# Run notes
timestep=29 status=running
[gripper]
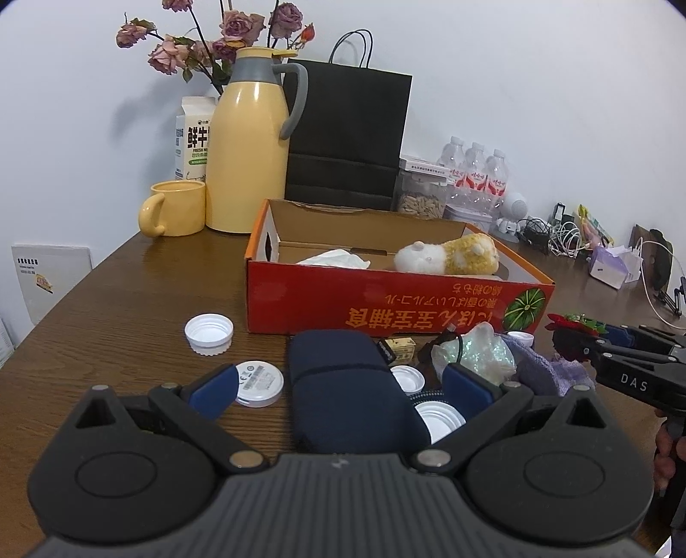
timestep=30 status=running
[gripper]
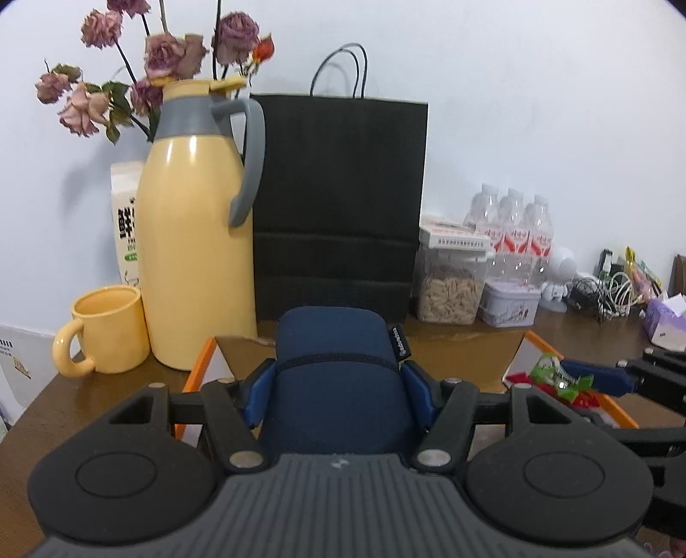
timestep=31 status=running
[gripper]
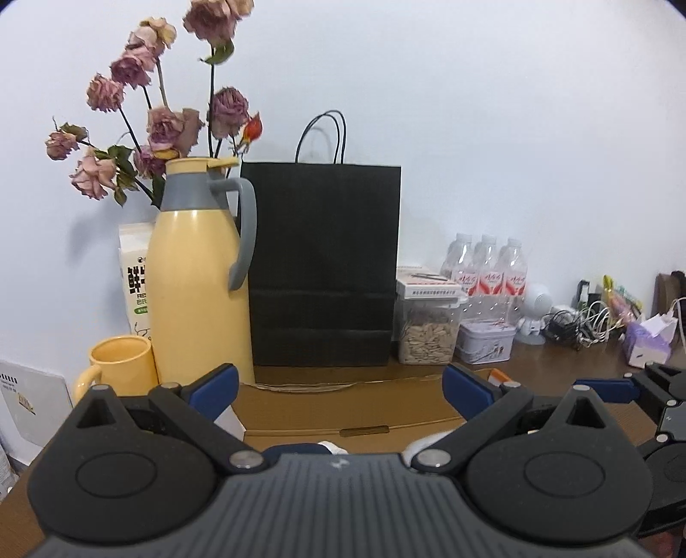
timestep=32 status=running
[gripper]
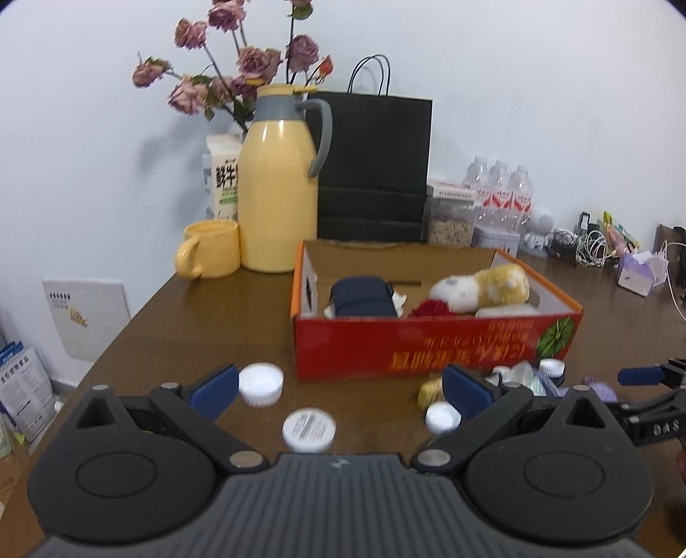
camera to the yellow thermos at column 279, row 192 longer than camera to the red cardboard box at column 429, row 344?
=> yep
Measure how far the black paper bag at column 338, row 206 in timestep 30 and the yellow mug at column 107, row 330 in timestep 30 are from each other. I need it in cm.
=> 33.3
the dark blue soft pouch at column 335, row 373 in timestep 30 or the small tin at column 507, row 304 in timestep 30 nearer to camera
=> dark blue soft pouch
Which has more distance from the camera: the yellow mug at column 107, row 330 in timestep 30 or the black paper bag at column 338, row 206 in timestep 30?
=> black paper bag
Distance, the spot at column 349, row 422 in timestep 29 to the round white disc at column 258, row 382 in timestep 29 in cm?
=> 8.5
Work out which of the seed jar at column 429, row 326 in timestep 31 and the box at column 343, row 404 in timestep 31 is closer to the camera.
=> box
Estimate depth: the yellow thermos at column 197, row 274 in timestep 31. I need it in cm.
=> 33.5
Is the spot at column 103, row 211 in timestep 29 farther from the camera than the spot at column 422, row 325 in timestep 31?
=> yep
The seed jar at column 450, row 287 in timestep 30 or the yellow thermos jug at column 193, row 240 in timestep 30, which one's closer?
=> yellow thermos jug
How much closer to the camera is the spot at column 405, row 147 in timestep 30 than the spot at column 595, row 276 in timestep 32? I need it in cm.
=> 23.1
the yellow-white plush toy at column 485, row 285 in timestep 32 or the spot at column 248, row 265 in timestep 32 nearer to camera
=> yellow-white plush toy at column 485, row 285 in timestep 32
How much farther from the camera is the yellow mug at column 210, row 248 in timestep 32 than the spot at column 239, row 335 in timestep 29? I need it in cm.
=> 20.5
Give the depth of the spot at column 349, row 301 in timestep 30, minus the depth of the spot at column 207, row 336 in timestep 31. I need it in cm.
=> 11.8
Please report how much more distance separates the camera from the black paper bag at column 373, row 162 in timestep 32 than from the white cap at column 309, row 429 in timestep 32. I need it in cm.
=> 37.6
